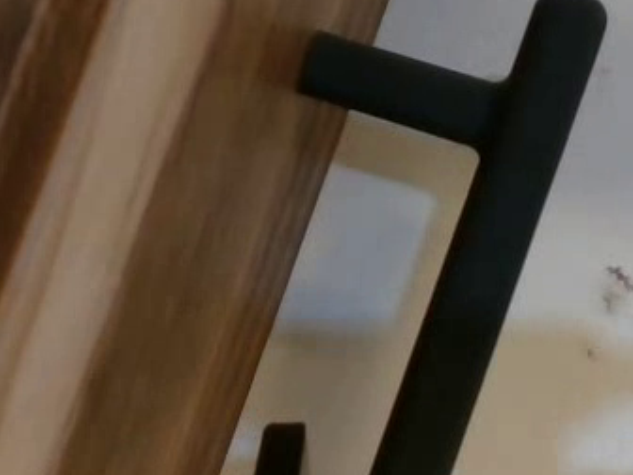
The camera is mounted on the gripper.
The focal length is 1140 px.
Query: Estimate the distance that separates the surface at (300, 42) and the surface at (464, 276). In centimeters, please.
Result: Around 5.8 cm.
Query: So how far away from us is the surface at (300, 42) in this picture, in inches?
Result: Around 9.1 in.
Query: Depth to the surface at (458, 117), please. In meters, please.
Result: Around 0.224 m.
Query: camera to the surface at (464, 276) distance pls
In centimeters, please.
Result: Around 21.6 cm.
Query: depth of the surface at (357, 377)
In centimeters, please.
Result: Around 29.1 cm.
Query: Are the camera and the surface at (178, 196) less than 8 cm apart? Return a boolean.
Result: False
